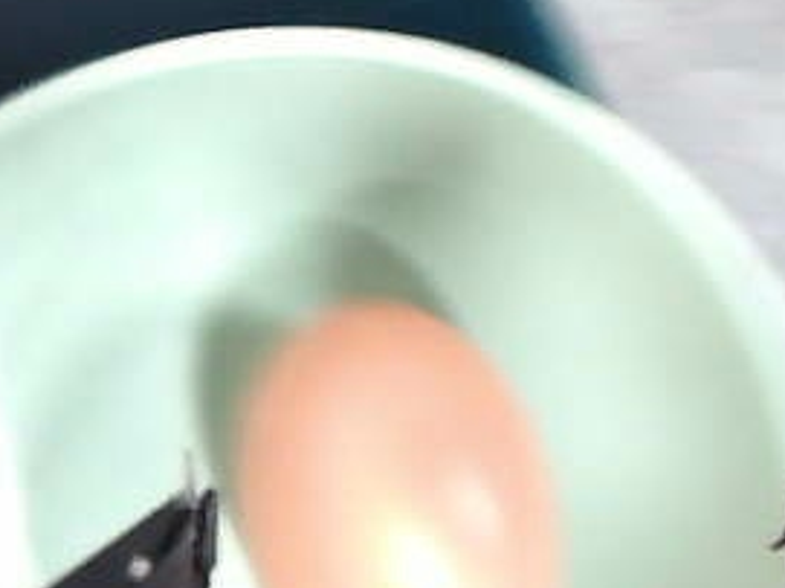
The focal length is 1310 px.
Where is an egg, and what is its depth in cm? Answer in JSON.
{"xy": [395, 479], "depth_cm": 19.0}
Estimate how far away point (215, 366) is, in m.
0.201
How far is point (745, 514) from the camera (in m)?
0.184
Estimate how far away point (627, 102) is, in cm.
24.8
